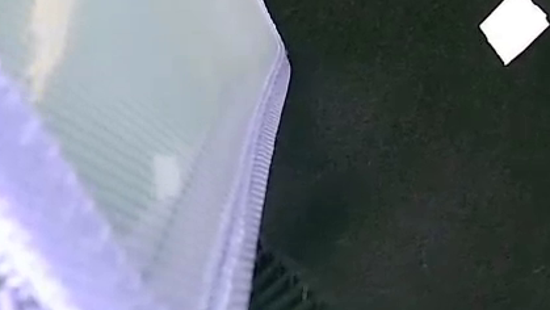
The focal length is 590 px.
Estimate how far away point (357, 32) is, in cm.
24.9
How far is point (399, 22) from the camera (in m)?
0.248
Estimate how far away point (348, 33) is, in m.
0.249
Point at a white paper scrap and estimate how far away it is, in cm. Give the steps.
Pixel: (513, 24)
Edge pixels: (491, 47), (534, 4)
Size in pixels = √((534 − 491)² + (47 − 4)²) = 61 px
True size ≈ 2.5 cm
Depth = focal length × true size ÷ size in pixels = 590 × 2.5 ÷ 61 = 24.2 cm
